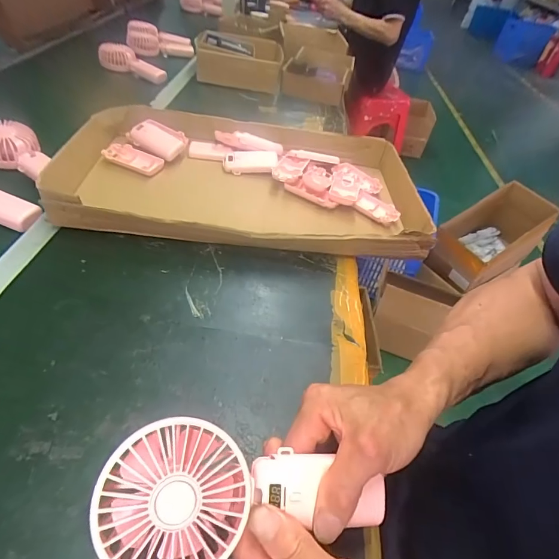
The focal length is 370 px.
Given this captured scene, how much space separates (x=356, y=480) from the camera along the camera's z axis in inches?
8.99

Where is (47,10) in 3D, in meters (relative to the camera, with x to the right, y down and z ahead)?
(-0.779, -0.903, 1.237)

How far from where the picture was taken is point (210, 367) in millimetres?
366

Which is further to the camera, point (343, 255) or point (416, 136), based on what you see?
point (416, 136)

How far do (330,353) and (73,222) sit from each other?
1.166ft

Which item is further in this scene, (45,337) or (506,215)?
(506,215)

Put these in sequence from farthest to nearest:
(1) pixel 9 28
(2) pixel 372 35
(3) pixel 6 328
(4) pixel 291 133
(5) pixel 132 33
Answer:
(2) pixel 372 35, (5) pixel 132 33, (1) pixel 9 28, (4) pixel 291 133, (3) pixel 6 328

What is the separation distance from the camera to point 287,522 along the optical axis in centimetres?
22.0

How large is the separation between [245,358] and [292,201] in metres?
0.312

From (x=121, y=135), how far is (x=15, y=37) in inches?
19.57

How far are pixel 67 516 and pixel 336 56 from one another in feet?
4.037

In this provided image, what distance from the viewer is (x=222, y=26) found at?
1280mm

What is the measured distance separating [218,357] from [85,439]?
132 millimetres

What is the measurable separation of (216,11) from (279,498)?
5.939ft

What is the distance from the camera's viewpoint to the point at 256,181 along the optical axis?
2.041 ft

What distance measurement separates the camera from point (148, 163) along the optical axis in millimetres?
612

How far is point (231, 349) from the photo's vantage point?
38.4 cm

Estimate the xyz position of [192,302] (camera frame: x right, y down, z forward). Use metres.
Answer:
(-0.100, 0.026, 0.424)

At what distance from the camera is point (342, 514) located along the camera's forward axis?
22.7cm

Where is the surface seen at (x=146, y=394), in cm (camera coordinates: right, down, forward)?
(-12.2, 10.6, 33.9)

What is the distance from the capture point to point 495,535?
245 millimetres

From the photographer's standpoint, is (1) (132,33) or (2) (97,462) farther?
(1) (132,33)

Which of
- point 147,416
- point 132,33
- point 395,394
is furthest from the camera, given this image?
point 132,33
